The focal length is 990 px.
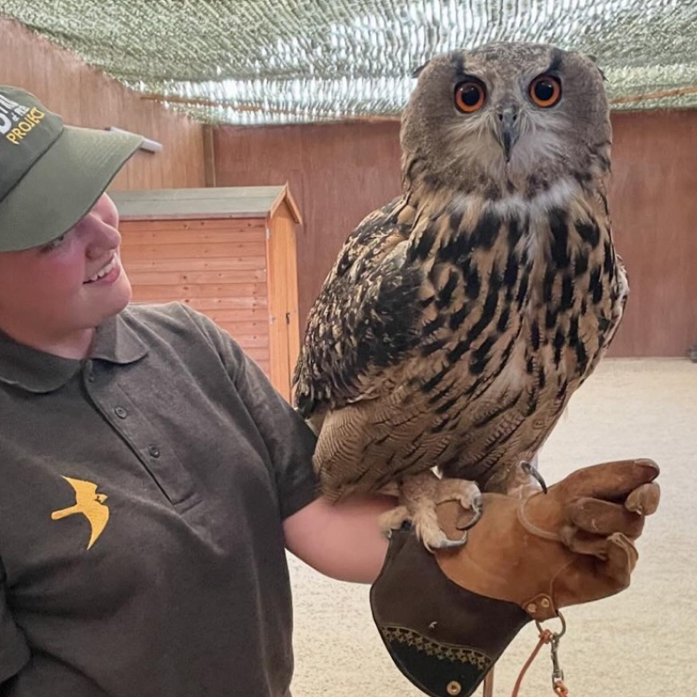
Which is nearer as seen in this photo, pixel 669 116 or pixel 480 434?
pixel 480 434

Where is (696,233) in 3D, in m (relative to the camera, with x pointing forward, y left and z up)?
(9.37, -3.24, 1.06)

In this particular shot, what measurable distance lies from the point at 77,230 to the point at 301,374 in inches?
19.0

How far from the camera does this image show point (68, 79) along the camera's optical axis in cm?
622

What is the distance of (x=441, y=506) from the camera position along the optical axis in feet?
3.76

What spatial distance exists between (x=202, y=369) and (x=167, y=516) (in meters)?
0.21

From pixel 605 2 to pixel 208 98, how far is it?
346 cm

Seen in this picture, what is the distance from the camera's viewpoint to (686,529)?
3942mm

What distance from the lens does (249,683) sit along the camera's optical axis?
0.98 meters

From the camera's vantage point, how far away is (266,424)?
112cm

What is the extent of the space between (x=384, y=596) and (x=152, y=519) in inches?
12.1

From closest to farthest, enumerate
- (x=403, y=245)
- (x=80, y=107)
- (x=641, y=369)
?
1. (x=403, y=245)
2. (x=80, y=107)
3. (x=641, y=369)

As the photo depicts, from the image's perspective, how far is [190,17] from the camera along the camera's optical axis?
472cm

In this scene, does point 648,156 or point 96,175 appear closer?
point 96,175

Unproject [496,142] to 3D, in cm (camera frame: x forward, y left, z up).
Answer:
(107, -16, 22)

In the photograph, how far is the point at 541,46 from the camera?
1.15 m

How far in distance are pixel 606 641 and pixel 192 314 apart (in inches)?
89.6

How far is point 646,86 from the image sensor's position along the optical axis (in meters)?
7.42

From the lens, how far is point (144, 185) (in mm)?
7878

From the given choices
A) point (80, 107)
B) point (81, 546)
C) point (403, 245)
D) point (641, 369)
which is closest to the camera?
point (81, 546)

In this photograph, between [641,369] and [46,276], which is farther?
[641,369]

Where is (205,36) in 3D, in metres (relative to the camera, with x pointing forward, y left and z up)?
(5.05, 0.71, 1.54)

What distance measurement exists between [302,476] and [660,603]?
8.11 ft
